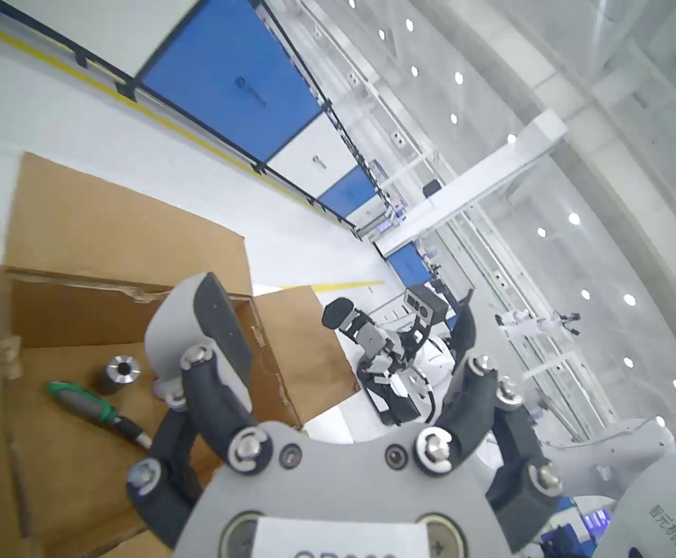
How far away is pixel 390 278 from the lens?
6406mm

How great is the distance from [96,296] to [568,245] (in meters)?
9.449

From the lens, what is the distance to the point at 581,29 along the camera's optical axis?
433.1 centimetres

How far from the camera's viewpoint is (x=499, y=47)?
529.9 cm

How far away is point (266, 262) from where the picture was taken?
2067 mm

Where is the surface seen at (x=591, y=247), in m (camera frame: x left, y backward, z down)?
(-6.520, -6.303, -0.847)

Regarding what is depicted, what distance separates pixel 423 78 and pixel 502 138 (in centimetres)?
292.7

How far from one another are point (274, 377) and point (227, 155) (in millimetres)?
2788

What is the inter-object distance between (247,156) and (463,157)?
22.197 feet

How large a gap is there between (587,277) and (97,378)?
980.8cm

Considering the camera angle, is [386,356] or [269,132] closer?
[386,356]

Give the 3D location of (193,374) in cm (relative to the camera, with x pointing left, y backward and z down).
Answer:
(4.0, -6.6, 2.6)

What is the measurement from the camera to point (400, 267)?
7.327 meters

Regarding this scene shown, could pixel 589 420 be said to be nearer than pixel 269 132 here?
No

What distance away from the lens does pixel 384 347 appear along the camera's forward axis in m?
0.383

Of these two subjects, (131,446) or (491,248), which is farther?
(491,248)

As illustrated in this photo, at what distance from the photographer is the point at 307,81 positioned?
228.4cm

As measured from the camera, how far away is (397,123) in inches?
285.96

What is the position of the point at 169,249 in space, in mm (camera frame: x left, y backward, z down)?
(235, -330, -40)

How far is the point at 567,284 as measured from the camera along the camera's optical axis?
7134 millimetres

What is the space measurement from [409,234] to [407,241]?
31.0cm

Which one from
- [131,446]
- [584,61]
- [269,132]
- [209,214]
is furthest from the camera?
[584,61]

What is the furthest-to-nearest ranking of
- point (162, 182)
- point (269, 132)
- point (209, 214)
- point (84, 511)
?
point (269, 132) → point (209, 214) → point (162, 182) → point (84, 511)
